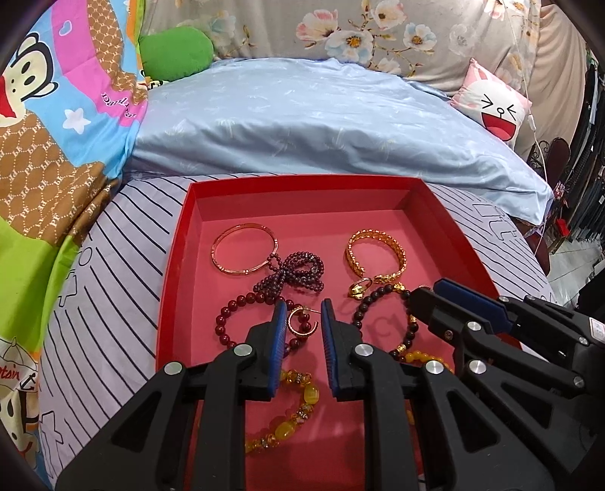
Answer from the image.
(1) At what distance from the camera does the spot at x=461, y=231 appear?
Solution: Maybe 18 centimeters.
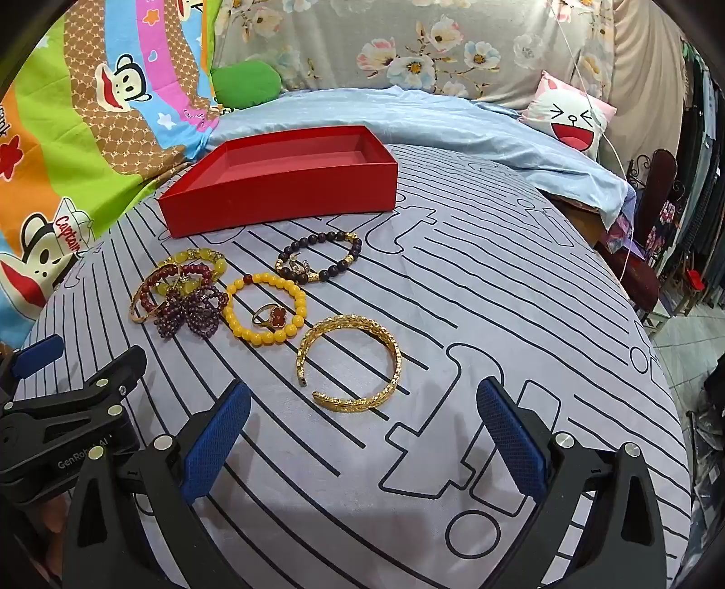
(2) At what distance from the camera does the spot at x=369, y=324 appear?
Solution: Maybe 17 centimeters.
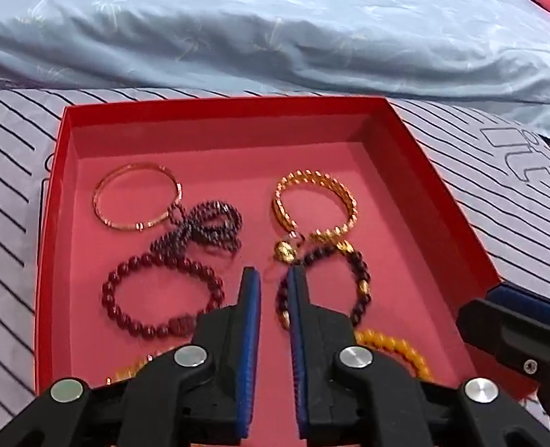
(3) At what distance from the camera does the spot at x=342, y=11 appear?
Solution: Maybe 43 centimeters.
